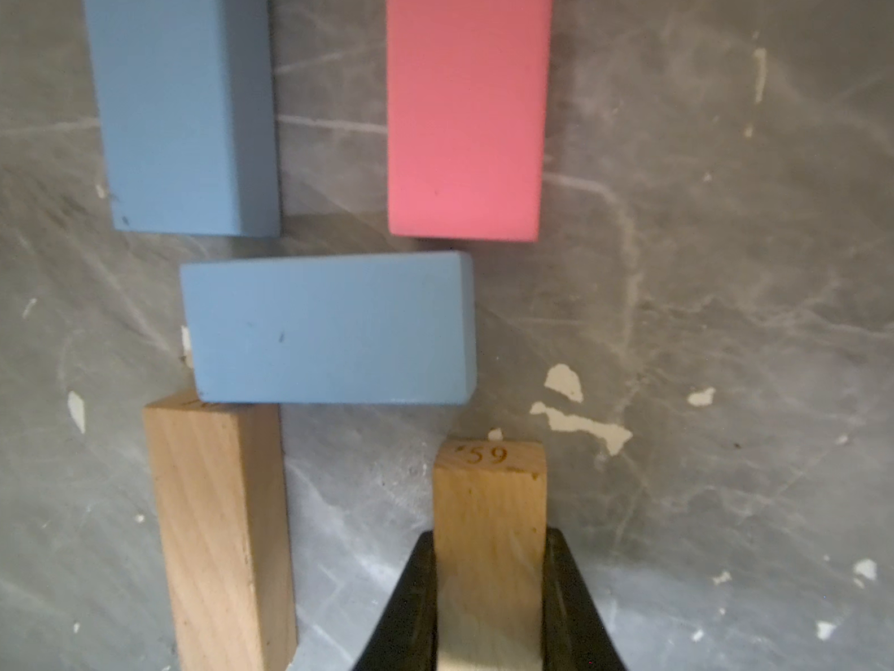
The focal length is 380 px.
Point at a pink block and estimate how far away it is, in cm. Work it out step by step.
Location: (468, 43)
Opposite edges: (388, 117), (544, 117)
Size in pixels = 544 - 388 = 156 px
Real size ~ 2.8 cm
Depth = focal length * real size / size in pixels = 380 * 2.8 / 156 = 6.8 cm
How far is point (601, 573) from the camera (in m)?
0.094
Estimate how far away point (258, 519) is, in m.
0.093
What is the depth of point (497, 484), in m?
0.078
